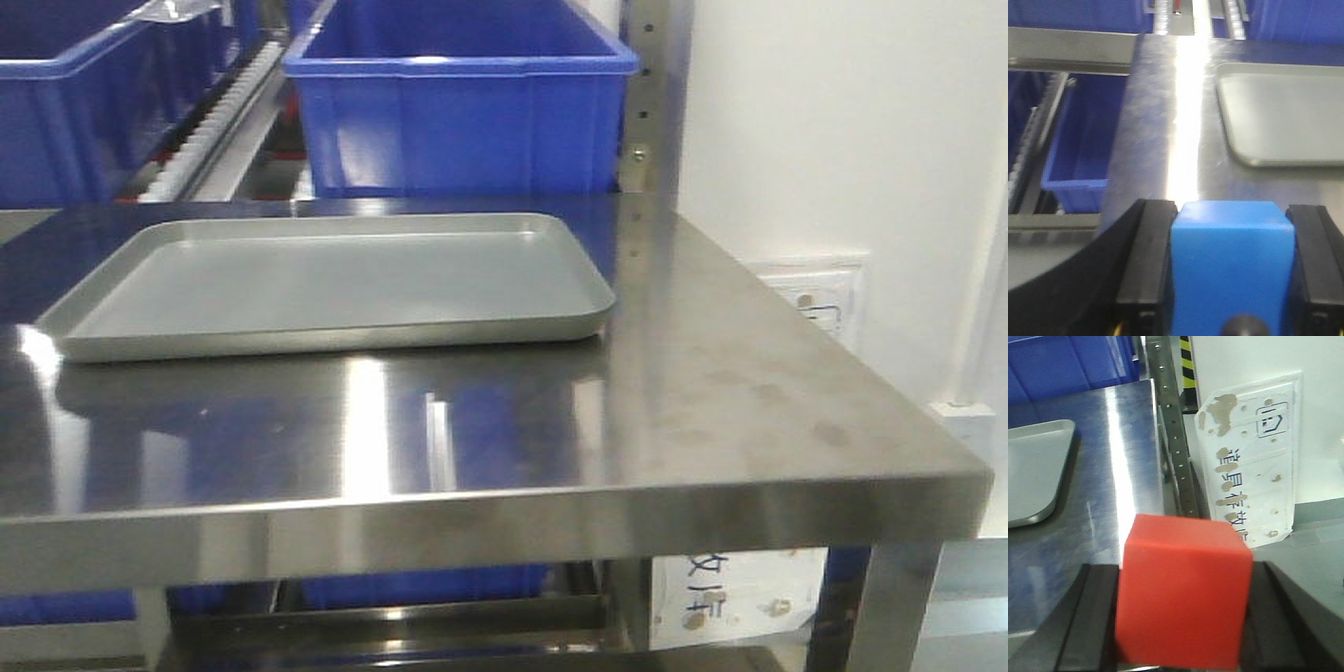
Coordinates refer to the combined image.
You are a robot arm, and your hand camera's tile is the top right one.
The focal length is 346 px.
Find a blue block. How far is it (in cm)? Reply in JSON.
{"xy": [1233, 281], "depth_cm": 9.7}
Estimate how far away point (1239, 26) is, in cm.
76.7
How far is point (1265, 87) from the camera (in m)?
0.552
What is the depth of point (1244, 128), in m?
0.454
